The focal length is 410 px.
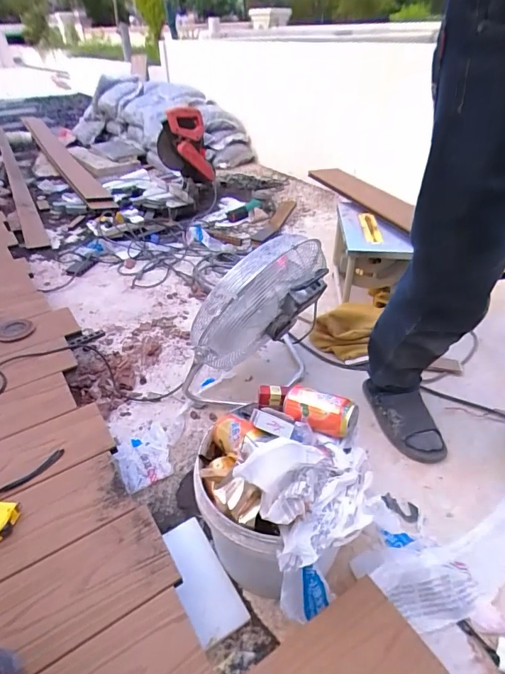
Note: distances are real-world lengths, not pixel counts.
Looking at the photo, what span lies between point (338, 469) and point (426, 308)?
30.2 centimetres

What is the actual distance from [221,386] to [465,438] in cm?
60.2

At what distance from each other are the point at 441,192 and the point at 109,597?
0.728 meters

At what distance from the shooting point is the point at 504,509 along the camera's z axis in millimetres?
795

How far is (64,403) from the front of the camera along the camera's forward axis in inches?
34.35

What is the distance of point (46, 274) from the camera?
5.039 ft

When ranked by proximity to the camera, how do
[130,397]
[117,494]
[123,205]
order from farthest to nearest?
[123,205] → [130,397] → [117,494]

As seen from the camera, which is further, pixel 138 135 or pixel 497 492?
pixel 138 135

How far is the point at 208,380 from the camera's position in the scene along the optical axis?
109.1cm

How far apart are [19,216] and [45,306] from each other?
98.3 cm

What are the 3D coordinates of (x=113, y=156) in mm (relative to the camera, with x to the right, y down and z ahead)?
(-871, -1127, 2570)

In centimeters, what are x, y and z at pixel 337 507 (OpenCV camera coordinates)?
(11.6, 23.2, 56.0)

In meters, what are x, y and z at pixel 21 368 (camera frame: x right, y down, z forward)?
(-0.531, 0.073, 0.946)

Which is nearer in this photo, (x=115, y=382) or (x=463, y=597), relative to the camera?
(x=463, y=597)

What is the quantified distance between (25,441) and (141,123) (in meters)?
2.253

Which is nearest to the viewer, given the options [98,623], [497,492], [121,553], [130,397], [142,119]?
[98,623]

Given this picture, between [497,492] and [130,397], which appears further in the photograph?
[130,397]

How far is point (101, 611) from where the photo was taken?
0.557 metres

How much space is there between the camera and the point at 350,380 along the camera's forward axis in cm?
113.5

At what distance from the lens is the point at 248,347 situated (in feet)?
3.225

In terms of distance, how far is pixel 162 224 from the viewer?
1798mm

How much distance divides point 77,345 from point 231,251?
0.734 meters

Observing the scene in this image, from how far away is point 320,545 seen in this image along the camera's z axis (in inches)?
19.87
